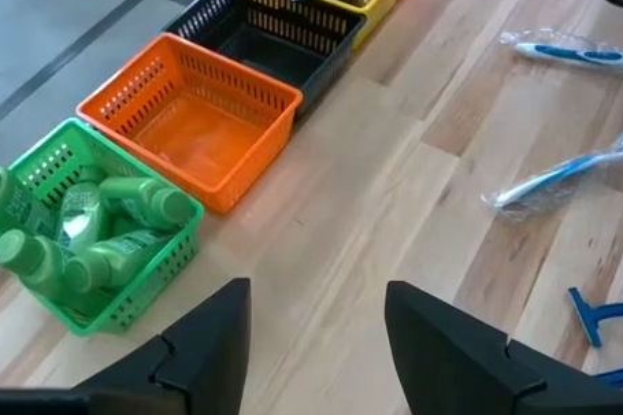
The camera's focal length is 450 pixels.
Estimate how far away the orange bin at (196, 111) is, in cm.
39.6
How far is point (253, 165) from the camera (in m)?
0.344
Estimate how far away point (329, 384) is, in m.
0.294
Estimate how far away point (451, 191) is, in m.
0.358
